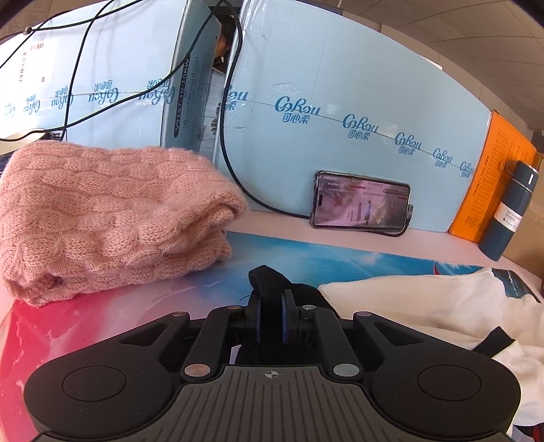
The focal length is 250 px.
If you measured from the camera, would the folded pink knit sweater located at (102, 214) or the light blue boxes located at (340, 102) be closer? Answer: The folded pink knit sweater, by the look of it.
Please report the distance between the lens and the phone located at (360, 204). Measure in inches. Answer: The camera is 13.3in from the phone located at (360, 204).
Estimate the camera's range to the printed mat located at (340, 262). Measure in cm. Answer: Roughly 27.1cm.
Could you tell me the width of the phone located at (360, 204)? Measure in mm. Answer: Probably around 76mm.
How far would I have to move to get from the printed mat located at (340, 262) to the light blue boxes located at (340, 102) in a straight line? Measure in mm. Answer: Just about 192mm.
